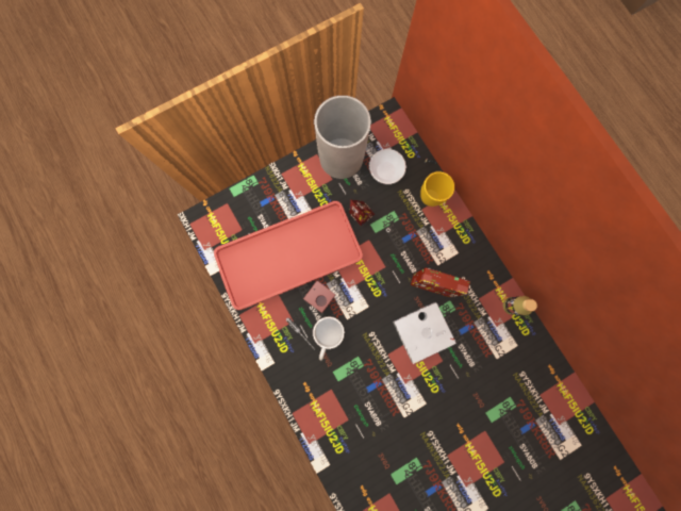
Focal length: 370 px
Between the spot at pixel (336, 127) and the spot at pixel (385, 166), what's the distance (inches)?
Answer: Around 7 in.
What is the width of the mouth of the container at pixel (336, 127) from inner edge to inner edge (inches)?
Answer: Around 5 in.
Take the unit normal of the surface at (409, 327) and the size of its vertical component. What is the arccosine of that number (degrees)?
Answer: Around 0 degrees.
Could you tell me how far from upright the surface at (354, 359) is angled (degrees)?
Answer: Around 90 degrees.
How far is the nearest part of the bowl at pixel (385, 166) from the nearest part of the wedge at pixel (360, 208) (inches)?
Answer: Around 3 in.
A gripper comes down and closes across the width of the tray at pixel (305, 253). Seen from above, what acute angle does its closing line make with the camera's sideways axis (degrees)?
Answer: Around 63 degrees.
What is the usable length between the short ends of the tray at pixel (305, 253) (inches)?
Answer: Around 15 in.
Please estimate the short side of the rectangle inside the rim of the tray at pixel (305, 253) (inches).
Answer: Around 7 in.
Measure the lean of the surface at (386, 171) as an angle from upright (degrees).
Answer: Around 90 degrees.
